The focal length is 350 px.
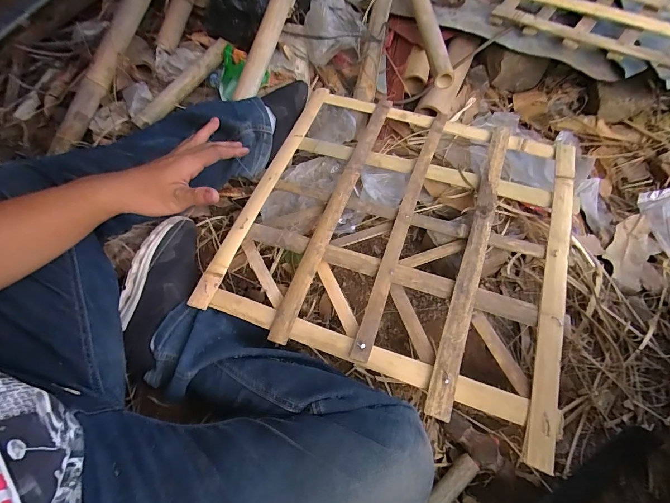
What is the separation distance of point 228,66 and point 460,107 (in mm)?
565

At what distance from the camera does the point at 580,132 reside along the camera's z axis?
831 mm

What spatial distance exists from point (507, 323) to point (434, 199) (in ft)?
0.82

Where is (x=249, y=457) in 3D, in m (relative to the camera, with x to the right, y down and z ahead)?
(-0.085, 0.204, 0.347)

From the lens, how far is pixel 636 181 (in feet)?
2.45

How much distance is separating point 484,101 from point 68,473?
3.395 feet

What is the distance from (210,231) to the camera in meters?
0.67

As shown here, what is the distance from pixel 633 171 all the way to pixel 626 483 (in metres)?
0.62

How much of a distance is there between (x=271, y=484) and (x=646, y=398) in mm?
541

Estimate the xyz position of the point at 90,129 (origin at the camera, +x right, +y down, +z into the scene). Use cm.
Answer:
(-52.8, -26.3, 75.3)

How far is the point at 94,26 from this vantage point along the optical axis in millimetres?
857

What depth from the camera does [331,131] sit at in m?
0.78

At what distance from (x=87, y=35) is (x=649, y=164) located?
130.9 cm

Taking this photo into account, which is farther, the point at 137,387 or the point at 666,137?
the point at 666,137

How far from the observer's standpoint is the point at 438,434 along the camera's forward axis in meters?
0.48

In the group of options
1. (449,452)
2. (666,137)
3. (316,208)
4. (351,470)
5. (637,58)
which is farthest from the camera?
(666,137)

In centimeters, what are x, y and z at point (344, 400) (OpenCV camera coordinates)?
(1.1, 16.3, 38.2)

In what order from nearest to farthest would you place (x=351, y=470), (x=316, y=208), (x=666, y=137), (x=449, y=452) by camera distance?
(x=351, y=470), (x=449, y=452), (x=316, y=208), (x=666, y=137)

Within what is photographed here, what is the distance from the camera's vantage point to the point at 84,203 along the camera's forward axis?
1.154ft

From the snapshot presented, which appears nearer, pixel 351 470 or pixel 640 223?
pixel 351 470

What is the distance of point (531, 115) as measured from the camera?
88.4 cm

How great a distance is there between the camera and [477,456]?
0.45 meters

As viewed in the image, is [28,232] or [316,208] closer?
[28,232]
